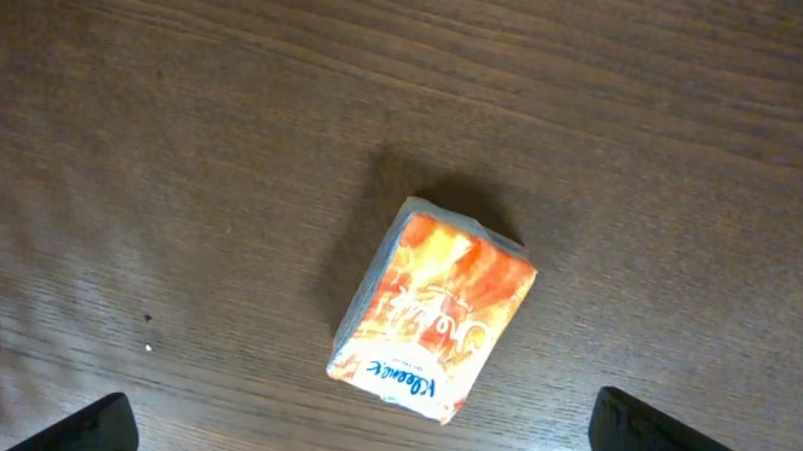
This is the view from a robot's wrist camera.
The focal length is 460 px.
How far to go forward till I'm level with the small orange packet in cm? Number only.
7.3
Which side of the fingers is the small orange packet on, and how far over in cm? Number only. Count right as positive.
+2.9
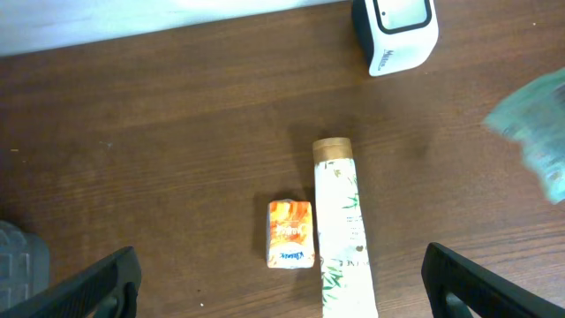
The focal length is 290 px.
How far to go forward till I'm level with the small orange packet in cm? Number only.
18.0
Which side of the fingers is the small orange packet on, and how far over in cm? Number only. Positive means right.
+1.0
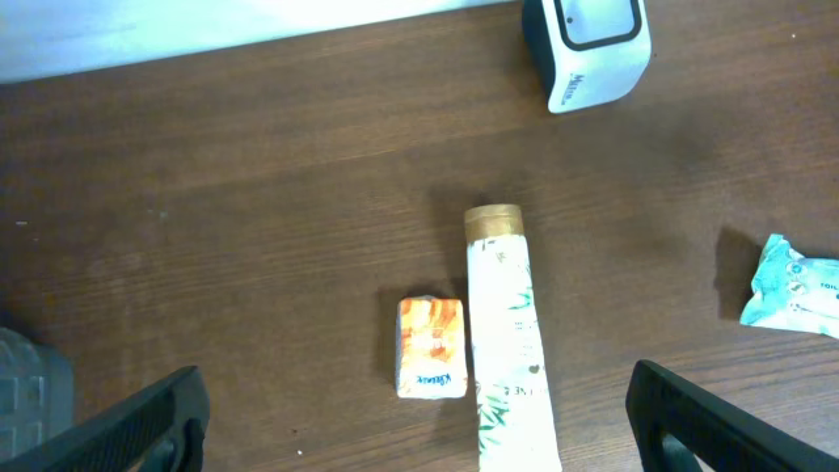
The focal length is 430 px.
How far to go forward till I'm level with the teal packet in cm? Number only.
21.8
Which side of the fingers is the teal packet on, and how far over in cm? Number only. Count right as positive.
+30.8
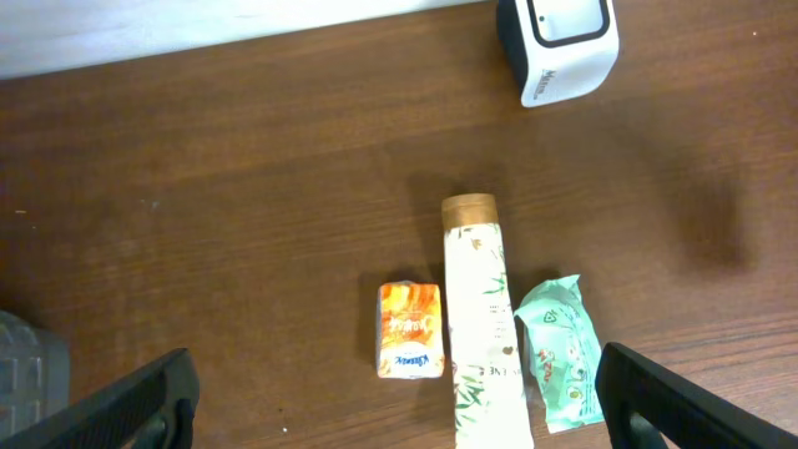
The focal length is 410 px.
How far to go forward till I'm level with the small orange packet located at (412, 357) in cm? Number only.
18.1
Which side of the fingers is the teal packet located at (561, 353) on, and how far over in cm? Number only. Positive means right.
+12.6
